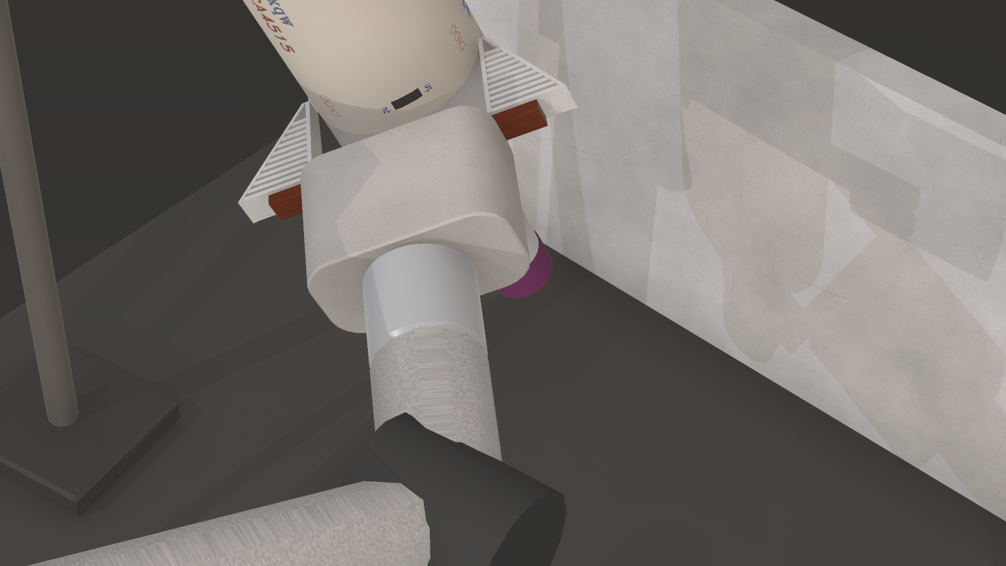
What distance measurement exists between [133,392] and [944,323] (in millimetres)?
413

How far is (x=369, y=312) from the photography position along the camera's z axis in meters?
0.752

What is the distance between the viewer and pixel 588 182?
1113 millimetres

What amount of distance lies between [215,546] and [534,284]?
336 millimetres

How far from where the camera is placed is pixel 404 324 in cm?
73.3

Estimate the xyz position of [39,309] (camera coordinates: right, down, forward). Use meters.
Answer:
(-0.223, 0.013, 0.981)

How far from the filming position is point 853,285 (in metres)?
1.014

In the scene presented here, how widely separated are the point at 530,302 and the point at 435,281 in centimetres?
39.2

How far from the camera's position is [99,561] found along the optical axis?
62.4cm

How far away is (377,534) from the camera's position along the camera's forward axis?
664 millimetres

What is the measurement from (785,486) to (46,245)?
0.388 m

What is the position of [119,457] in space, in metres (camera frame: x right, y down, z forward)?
(-0.193, 0.088, 1.025)

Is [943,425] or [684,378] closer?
[943,425]

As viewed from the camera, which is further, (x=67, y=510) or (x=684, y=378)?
(x=684, y=378)

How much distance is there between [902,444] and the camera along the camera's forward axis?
1.051 meters

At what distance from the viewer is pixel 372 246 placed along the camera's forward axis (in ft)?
2.494

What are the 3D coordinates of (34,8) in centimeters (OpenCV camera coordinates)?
(-56.0, -32.8, 243.2)

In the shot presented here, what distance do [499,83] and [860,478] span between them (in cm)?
34.9

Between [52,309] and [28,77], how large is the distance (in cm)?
141.2

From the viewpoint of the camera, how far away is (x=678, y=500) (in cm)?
103.2
